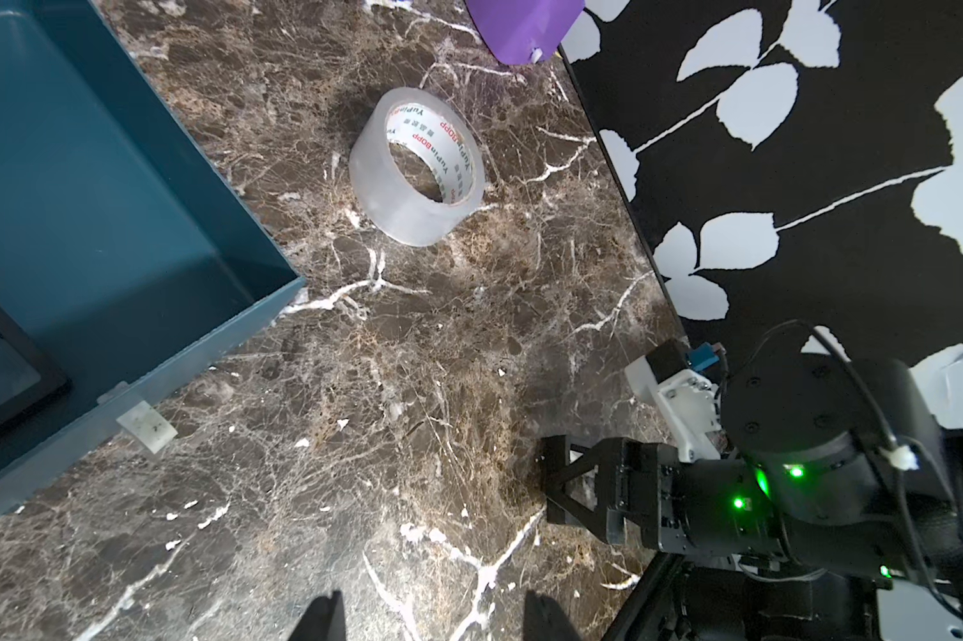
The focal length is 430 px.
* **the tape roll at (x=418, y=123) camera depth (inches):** 13.6
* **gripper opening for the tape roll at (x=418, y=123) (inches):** 4.2
